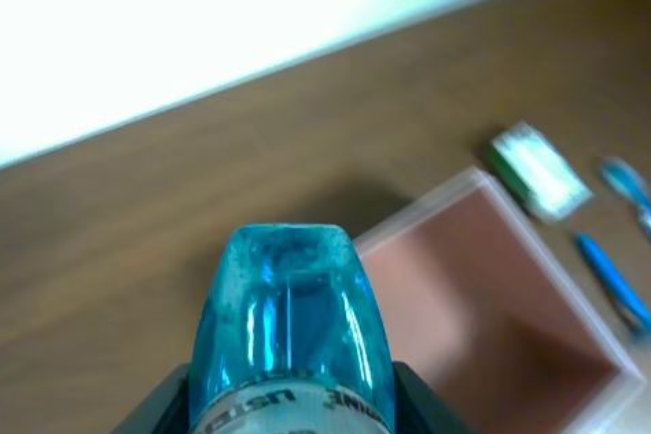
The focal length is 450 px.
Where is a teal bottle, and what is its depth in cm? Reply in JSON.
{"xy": [290, 324], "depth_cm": 7.7}
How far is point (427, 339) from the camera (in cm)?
40.6
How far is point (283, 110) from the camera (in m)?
0.458
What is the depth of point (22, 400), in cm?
34.4
